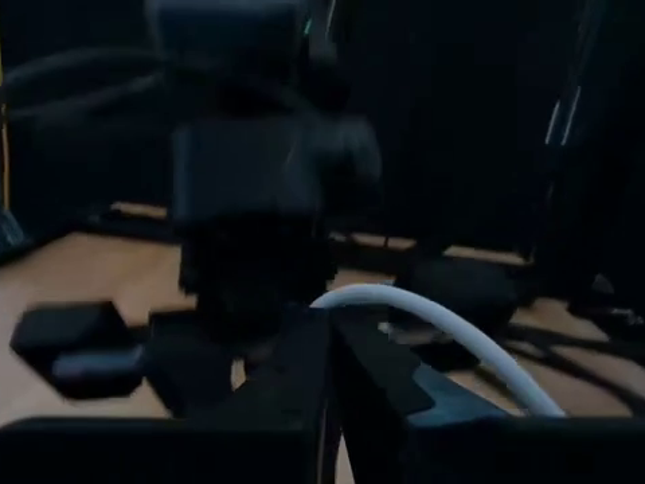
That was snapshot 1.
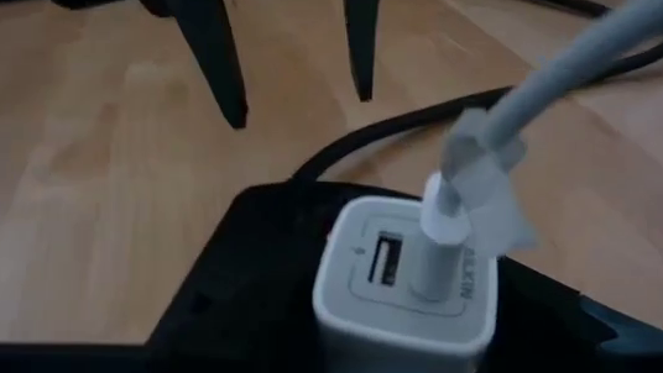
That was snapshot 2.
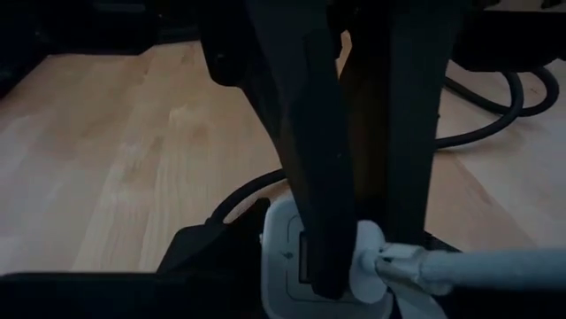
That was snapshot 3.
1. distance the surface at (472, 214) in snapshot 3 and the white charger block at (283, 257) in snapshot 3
0.195 m.
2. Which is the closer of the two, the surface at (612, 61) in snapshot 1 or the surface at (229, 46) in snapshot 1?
The surface at (229, 46) in snapshot 1.
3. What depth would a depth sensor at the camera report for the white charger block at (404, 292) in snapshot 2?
0.073 m.
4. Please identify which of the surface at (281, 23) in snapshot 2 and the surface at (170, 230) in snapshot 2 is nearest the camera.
The surface at (170, 230) in snapshot 2.
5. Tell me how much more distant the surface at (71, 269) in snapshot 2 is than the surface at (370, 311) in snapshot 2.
0.104 m.
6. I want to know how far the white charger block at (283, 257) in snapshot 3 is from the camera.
0.077 m.
